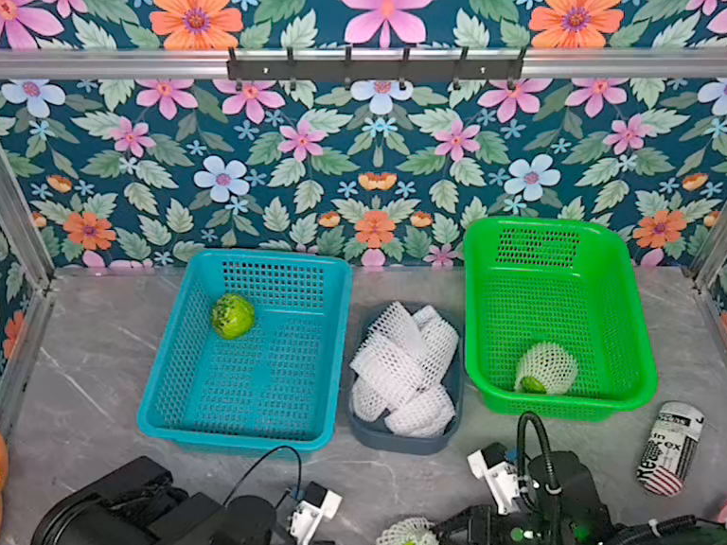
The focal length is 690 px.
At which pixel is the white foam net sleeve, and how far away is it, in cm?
(558, 369), 99.9 cm
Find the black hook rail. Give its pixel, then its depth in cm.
(291, 68), 93.9 cm
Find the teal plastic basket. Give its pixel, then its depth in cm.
(279, 385), 106.6 cm
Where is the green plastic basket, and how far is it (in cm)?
(556, 325), 113.7 cm
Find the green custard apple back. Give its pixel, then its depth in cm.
(235, 318), 108.7 cm
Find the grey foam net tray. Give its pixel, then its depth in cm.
(453, 377), 104.7 cm
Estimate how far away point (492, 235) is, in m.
1.170
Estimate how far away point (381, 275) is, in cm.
123.2
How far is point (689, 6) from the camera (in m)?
0.907
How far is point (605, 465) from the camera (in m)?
0.992
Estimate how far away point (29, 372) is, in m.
1.109
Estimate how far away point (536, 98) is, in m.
1.013
